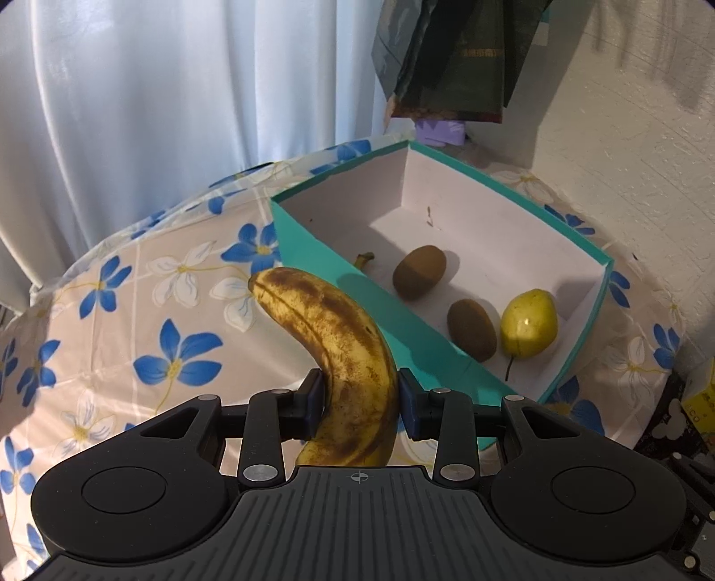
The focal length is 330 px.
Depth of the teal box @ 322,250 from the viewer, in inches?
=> around 10.7 inches
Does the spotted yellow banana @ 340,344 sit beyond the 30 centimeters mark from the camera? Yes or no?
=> no
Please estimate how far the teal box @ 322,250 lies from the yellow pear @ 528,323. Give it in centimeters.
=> around 20.2 centimeters
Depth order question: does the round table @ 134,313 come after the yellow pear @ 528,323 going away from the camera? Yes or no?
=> yes
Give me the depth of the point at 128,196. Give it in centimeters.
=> around 45.0 centimeters
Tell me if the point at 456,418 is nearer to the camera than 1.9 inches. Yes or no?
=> no
